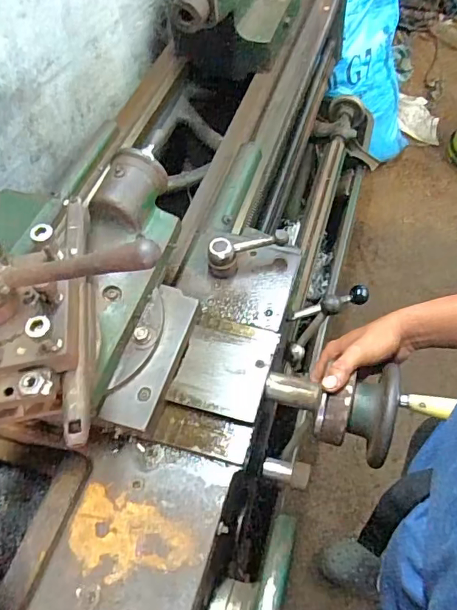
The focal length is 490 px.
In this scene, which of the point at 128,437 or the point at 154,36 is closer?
the point at 128,437

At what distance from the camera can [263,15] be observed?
35.29 inches

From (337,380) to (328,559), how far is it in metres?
0.97

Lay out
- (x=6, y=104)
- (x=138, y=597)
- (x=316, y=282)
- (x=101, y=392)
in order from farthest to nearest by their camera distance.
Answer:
(x=6, y=104) → (x=316, y=282) → (x=101, y=392) → (x=138, y=597)

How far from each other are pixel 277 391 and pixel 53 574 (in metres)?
0.27

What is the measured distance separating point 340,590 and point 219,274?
3.259 ft

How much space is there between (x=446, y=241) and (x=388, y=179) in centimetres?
37.2

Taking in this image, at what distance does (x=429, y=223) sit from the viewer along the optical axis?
1803 millimetres

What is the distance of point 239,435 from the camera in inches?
20.54

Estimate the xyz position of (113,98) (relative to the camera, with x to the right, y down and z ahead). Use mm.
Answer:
(-471, -853, 2000)

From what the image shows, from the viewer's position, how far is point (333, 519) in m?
1.30

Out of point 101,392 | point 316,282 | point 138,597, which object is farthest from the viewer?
point 316,282

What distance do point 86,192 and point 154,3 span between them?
1569 mm

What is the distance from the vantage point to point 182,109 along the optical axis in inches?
38.09

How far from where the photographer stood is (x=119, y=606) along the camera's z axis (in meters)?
0.47

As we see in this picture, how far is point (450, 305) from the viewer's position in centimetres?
51.1

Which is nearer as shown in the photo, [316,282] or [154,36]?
[316,282]

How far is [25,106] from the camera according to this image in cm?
170.1

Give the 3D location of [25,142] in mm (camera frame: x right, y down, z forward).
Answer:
(-714, -579, 1755)

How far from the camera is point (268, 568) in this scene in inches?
19.16

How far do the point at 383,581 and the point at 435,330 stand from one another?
10.19 inches

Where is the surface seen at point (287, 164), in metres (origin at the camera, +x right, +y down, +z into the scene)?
(0.127, -0.303, 1.023)

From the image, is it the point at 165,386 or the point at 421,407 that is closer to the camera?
the point at 421,407
